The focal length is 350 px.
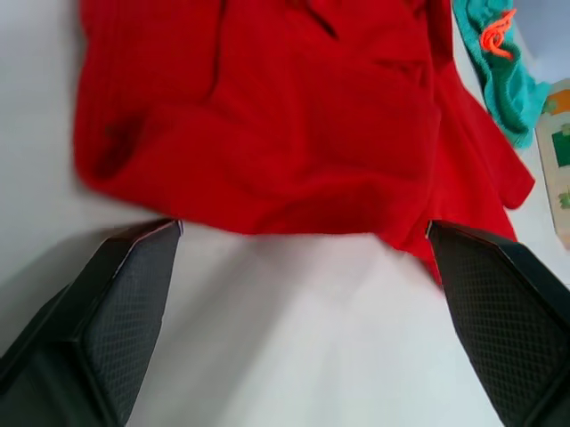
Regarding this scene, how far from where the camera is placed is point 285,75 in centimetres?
12.6

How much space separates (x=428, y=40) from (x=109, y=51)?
0.232 m

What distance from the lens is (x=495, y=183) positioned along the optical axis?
289 mm

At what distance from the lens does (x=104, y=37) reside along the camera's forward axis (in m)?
0.087

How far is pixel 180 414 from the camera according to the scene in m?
0.087

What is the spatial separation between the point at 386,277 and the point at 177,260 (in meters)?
0.098

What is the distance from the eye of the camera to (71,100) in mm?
86

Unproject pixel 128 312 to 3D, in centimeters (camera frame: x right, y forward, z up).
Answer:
(-3.0, 6.7, -2.0)

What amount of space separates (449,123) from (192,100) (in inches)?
8.05

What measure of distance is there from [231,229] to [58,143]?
49 mm

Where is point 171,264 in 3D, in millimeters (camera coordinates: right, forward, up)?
(-28, 87, -14)

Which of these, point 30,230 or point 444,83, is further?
point 444,83

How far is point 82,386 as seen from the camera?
0.184 feet

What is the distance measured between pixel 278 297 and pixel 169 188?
0.054m

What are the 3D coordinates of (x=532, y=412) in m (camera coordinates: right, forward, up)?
(0.044, 0.061, -0.036)

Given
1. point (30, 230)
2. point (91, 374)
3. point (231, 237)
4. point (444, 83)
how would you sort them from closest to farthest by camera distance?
point (91, 374)
point (30, 230)
point (231, 237)
point (444, 83)

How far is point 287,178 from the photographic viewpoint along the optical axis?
0.116 m

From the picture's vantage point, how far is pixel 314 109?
0.136 metres

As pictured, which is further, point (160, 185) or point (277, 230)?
point (277, 230)

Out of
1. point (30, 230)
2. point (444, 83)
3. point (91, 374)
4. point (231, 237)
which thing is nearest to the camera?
point (91, 374)

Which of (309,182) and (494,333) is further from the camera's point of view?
(309,182)

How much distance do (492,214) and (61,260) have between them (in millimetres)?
257

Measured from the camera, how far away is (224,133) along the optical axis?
0.099 meters
